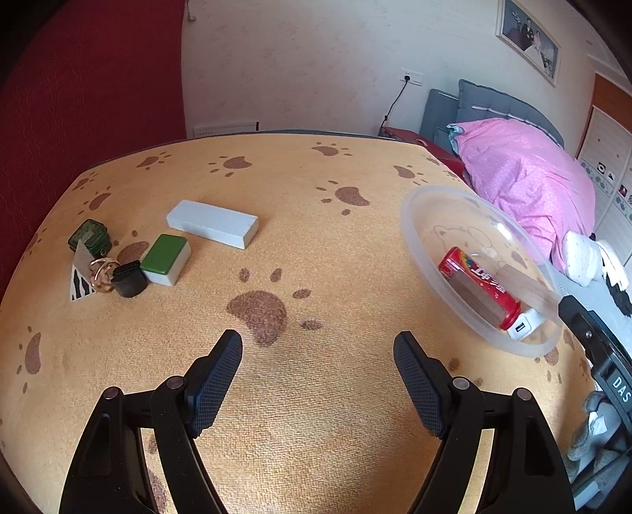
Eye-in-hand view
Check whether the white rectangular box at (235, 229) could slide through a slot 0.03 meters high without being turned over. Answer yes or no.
Yes.
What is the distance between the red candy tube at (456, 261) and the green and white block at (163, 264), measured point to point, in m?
0.241 meters.
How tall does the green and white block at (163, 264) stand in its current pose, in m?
0.019 meters.
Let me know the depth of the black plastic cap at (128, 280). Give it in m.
0.148 meters.
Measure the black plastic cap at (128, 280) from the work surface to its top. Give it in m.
0.019 meters.
